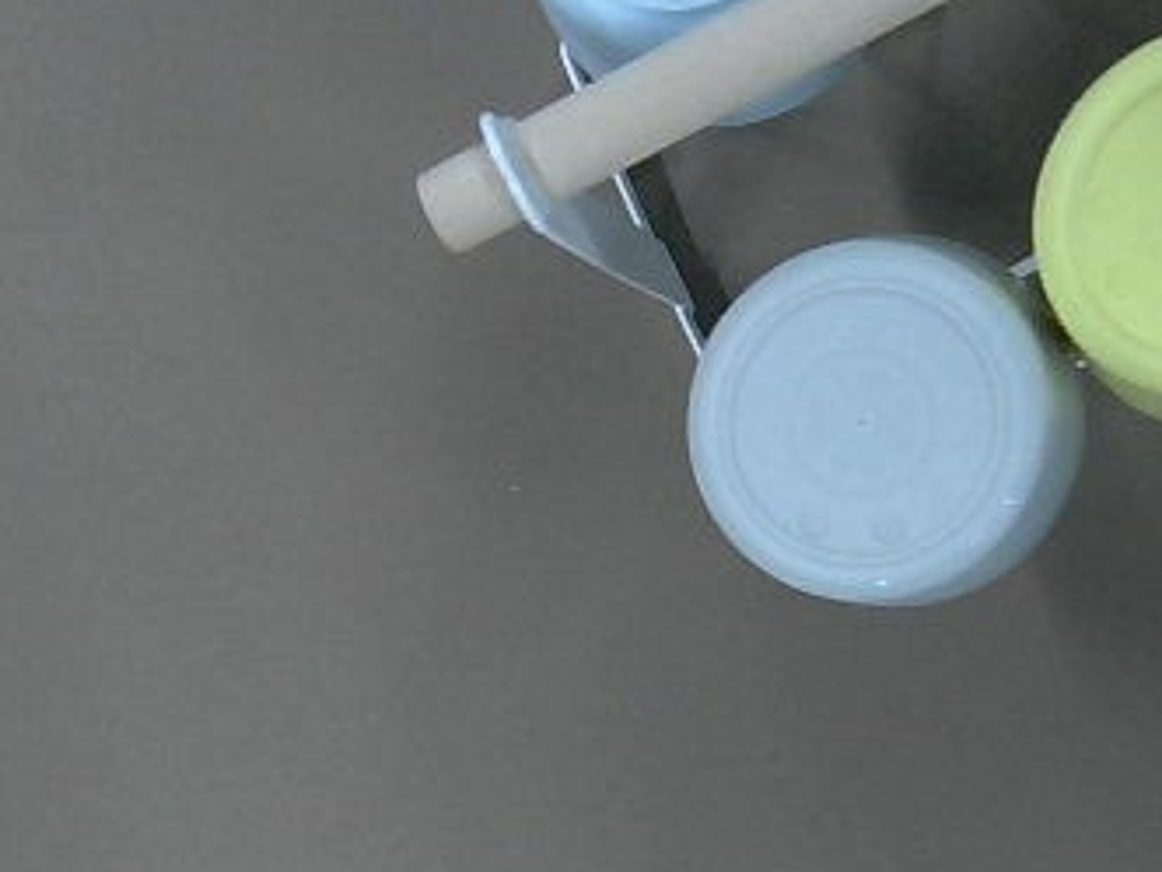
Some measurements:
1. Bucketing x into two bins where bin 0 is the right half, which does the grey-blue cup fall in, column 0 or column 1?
column 0
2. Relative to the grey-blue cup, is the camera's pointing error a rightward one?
no
